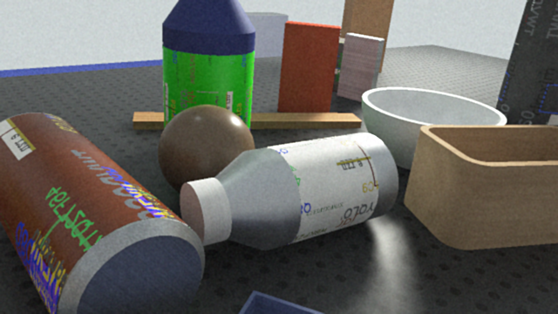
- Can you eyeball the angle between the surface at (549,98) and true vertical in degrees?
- 0°
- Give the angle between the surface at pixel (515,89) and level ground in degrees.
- 90°
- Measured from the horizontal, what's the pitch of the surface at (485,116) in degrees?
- 80°
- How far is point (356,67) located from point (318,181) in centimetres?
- 31.1 cm
